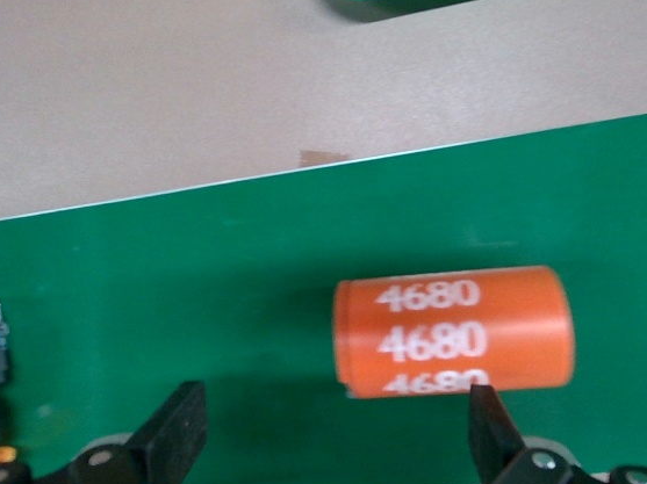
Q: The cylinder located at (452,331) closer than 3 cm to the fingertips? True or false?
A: False
